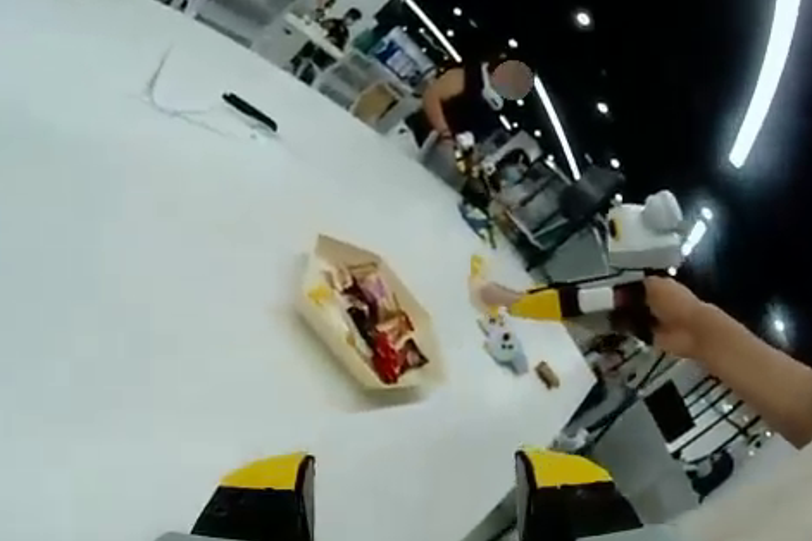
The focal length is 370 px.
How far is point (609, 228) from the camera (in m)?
0.338
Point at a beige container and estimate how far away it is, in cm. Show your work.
Location: (330, 250)
Opposite edges: (312, 253), (429, 389)
Apparent span = √((429 − 312)² + (389 − 253)²) = 179 px
Physical span ≈ 21.3 cm
Depth = focal length × physical span / apparent span = 370 × 21.3 / 179 = 44.0 cm
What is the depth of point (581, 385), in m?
1.255
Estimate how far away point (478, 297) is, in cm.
34.2
